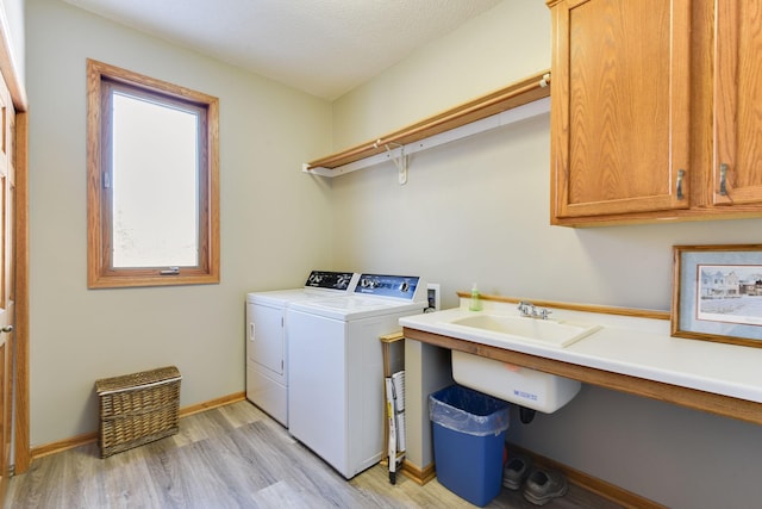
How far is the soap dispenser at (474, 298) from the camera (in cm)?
206.2
